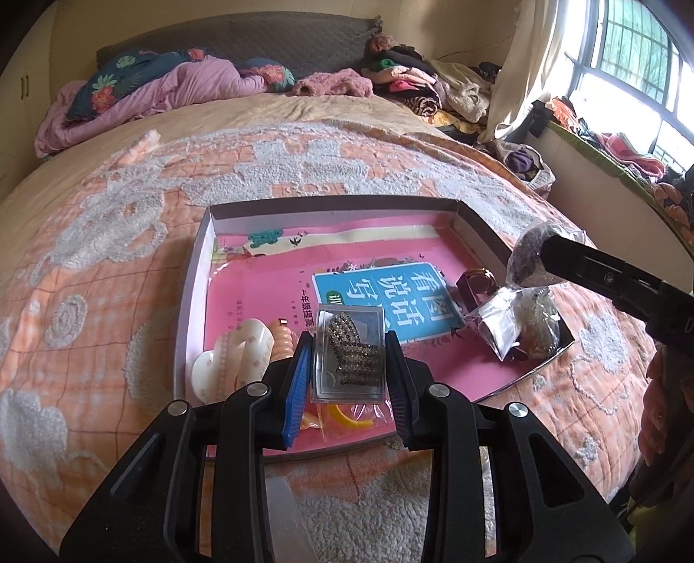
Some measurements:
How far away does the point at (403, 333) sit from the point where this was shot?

20.2 cm

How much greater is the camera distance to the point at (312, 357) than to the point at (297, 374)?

2.0 cm

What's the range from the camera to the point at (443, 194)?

41.3 cm

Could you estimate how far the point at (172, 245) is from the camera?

24.5 cm

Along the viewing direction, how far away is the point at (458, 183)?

46.6 cm

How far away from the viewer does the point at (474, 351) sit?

19.9 cm

